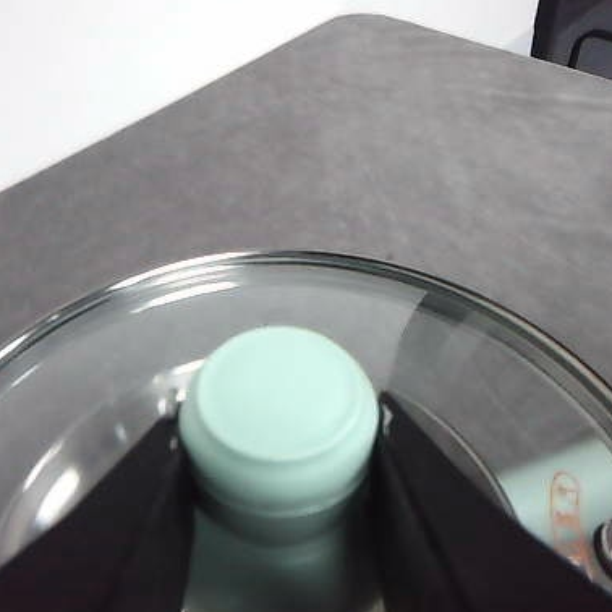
If I put my fingers on the left side of the round mint-green knob, from the camera's view, are they between the round mint-green knob and the lid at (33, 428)?
[a] no [b] yes

b

If this image were projected onto a thin translucent screen, which side of the lid would the round mint-green knob seem to be on, right or left, to someone standing beside the projector?
[a] left [b] right

b

